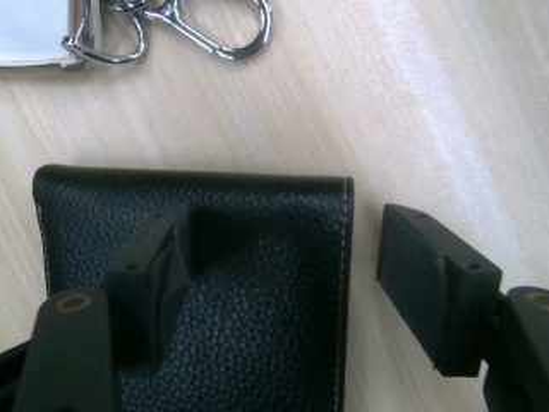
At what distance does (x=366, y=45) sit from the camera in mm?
116

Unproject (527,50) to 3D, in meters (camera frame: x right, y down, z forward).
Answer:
(0.073, -0.045, 0.112)

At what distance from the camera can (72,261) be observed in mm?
112

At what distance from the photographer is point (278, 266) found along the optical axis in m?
0.11

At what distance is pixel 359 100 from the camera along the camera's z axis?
0.387ft

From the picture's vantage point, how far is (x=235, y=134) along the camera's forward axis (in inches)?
4.84

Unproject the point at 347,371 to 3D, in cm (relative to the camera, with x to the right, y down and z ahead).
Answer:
(2.5, 5.6, 12.8)

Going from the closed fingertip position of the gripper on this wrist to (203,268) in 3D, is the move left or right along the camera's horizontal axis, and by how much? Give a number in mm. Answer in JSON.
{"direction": "left", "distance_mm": 22}

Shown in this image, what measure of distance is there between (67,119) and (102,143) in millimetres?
16

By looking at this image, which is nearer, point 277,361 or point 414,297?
point 414,297

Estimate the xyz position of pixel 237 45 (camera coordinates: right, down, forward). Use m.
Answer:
(-0.012, -0.052, 0.120)

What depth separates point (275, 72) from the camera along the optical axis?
11.9 cm

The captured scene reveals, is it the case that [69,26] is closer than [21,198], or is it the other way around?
[69,26]

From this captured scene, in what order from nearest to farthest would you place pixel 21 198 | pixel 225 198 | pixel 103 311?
1. pixel 103 311
2. pixel 225 198
3. pixel 21 198

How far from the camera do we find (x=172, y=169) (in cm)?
12.7

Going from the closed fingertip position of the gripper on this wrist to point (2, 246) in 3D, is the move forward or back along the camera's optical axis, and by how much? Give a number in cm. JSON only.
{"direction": "forward", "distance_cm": 2.4}

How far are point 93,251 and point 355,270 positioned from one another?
0.08m

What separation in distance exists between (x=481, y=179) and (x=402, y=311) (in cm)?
5.6

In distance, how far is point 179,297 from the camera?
0.08 metres

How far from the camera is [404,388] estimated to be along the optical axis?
12.7 cm

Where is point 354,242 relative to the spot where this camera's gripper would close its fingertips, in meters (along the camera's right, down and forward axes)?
(0.024, 0.006, 0.011)

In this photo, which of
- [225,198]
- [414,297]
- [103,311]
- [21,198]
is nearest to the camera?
[103,311]

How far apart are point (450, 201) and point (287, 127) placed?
2.20 inches

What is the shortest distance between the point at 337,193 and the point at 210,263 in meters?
0.04

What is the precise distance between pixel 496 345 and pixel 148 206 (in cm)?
8.2

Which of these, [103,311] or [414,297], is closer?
[103,311]

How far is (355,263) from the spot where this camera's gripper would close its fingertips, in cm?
3.0
